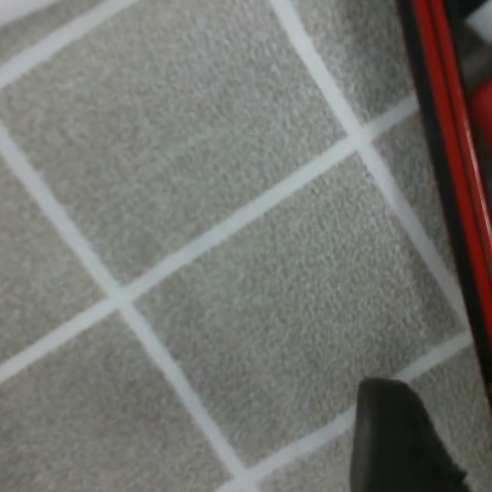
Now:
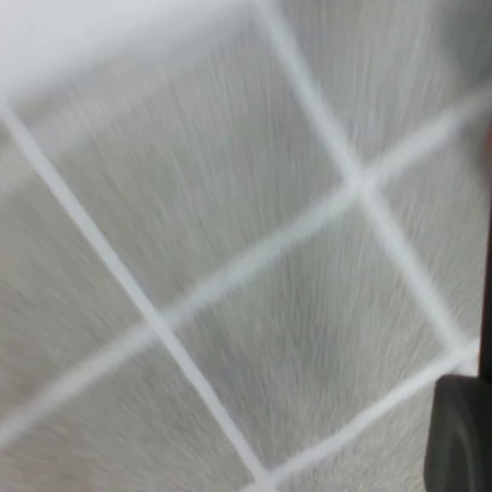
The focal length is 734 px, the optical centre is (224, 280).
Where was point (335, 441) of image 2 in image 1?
[327, 432]
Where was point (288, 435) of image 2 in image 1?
[271, 426]
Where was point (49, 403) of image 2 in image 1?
out of view
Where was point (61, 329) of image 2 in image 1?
out of view
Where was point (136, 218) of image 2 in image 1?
[89, 163]
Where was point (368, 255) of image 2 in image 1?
[371, 213]
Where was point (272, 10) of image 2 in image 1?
out of view
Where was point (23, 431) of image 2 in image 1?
out of view
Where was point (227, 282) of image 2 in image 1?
[201, 244]
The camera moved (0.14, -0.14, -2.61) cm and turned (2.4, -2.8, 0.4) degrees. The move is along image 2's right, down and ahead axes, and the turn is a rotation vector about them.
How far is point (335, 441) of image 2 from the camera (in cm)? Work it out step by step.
Match in image 1: (327, 432)
Lens distortion: small
With the camera's turn undone = (327, 432) rotated by (-2.4, 2.8, -0.4) degrees = (366, 465)
Shift in x = 366 − 335 = 31 px
Pixels from centre = 366 − 224 = 142 px
Depth = (focal length × move right − pixels from centre × move ahead) / shift = (734 × 0.14 − 142 × (-2.61)) / 31 = (102.76 − (-370.62)) / 31 = 473.38 / 31 = 15.3 cm
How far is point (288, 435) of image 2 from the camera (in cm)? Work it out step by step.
Match in image 1: (271, 426)
Lens distortion: small
With the camera's turn undone = (271, 426) rotated by (-2.4, 2.8, -0.4) degrees = (309, 459)
Shift in y = 459 − 435 = 24 px
Pixels from centre = 459 − 280 = 179 px
Depth = (focal length × move down − pixels from centre × move ahead) / shift = (734 × (-0.14) − 179 × (-2.61)) / 24 = (-102.76 − (-467.19)) / 24 = 364.43 / 24 = 15.2 cm
